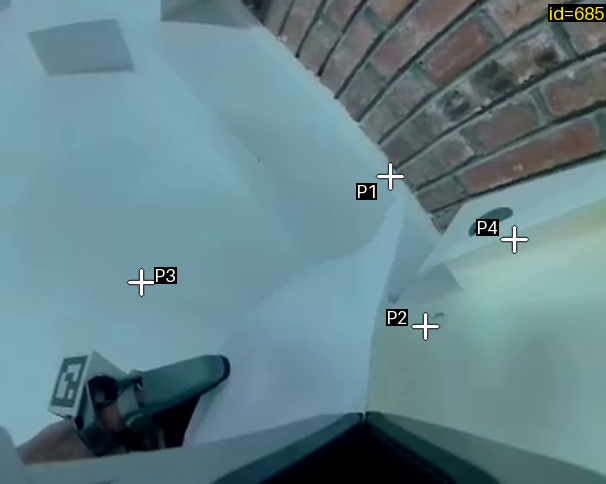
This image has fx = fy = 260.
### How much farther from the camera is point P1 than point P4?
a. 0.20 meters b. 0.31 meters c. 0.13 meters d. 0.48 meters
b

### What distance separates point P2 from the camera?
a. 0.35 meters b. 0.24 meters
b

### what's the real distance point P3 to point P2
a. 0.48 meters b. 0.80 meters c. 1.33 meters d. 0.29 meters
a

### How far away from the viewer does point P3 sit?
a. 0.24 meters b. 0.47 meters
b

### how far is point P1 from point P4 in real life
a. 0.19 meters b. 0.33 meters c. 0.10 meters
b

